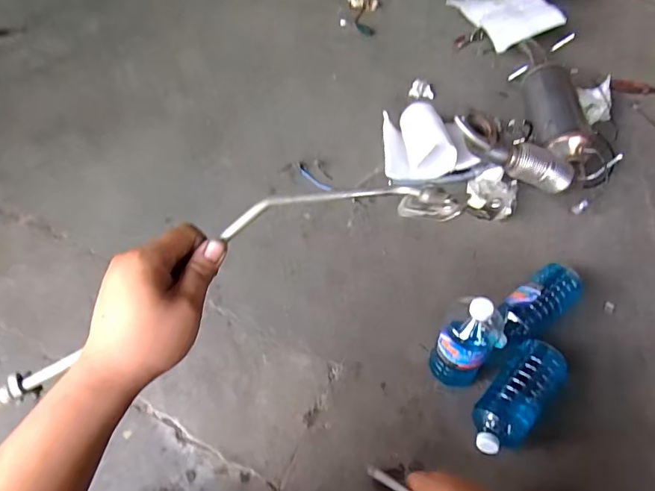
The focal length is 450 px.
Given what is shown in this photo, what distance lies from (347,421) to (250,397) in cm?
20.0

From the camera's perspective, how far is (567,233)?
45.15 inches

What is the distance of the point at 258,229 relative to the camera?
1146mm

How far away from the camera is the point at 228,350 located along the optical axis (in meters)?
0.968

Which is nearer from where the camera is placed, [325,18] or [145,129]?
[145,129]

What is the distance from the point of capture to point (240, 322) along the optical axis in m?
1.016

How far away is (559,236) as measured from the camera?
1.142 meters

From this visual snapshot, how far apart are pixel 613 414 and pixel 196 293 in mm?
884

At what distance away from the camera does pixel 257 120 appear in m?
1.499

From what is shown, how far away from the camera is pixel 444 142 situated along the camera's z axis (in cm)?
123.0

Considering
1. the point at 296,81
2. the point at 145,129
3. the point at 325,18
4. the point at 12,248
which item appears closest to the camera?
the point at 12,248

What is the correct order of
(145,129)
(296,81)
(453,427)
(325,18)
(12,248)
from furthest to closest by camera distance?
(325,18)
(296,81)
(145,129)
(12,248)
(453,427)

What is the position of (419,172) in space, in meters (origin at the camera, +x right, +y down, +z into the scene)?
(0.259, -0.205, 1.274)

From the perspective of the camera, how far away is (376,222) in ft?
3.948

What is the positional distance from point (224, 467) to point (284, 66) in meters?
1.410

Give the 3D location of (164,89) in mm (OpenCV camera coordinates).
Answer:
(-568, -545, 1575)

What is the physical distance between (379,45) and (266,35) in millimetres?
479

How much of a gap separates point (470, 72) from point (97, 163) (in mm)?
1322

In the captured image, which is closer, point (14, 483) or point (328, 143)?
point (14, 483)

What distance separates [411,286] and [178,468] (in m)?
0.587

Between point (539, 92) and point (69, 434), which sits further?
point (539, 92)

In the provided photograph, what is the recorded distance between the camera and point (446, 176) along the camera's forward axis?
4.211ft

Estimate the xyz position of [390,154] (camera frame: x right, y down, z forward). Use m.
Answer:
(0.178, -0.257, 1.280)
